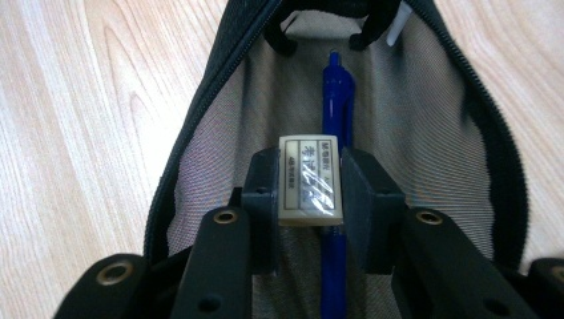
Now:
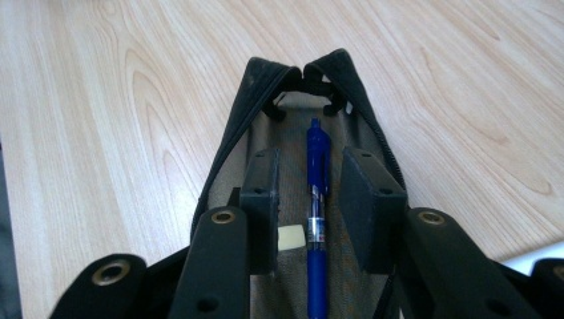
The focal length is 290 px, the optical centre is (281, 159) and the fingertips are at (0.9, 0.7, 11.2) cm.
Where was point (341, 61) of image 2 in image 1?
out of view
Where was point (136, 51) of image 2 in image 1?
out of view
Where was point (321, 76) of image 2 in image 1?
out of view
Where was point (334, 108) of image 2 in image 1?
[365, 38]
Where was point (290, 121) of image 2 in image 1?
[303, 56]
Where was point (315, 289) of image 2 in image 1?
[333, 284]
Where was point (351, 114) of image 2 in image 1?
[395, 45]
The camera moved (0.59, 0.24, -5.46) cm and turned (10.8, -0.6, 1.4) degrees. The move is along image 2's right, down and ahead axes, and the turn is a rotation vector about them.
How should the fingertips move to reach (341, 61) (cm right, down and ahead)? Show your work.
Match in image 1: out of view, so can't triangulate
Depth by eye: about 16.6 cm
Right of the camera = (x - centre x) * depth / focal length = (341 - 281) * 16.6 / 290 = 3.4 cm
Down from the camera = (y - centre y) * depth / focal length = (61 - 159) * 16.6 / 290 = -5.6 cm
From the fingertips = (right, down, depth) - fingertips = (3.4, -5.6, 16.6) - (0.9, 0.7, 11.2) = (2.5, -6.3, 5.4) cm
Between the fingers? no
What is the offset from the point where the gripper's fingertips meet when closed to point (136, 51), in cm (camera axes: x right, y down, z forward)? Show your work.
Match in image 1: out of view, so can't triangulate
Depth by eye: about 26.7 cm
Right of the camera: about -13.5 cm
Down from the camera: about -10.0 cm
From the fingertips = (right, down, depth) - fingertips = (-13.5, -10.0, 26.7) - (0.9, 0.7, 11.2) = (-14.4, -10.7, 15.5) cm
Between the fingers? no
